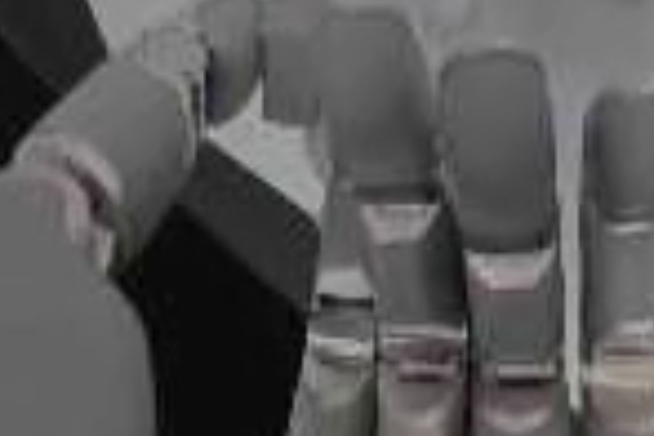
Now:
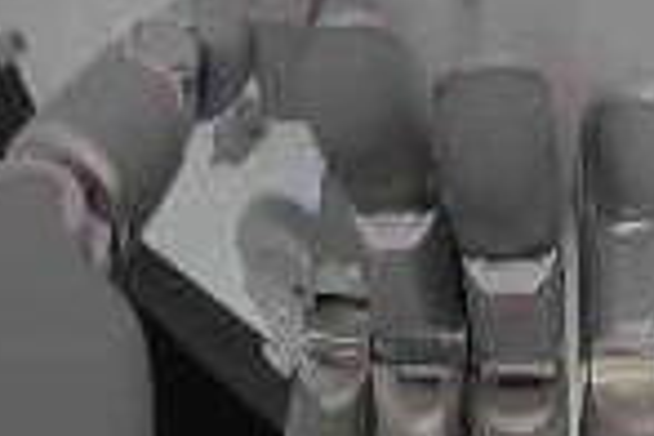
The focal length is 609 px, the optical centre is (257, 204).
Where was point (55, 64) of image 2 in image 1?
out of view
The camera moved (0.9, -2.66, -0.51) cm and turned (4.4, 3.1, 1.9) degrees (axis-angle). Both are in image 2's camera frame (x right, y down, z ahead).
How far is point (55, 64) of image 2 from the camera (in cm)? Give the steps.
In image 1: out of view, so can't triangulate
Depth ≈ 26.7 cm
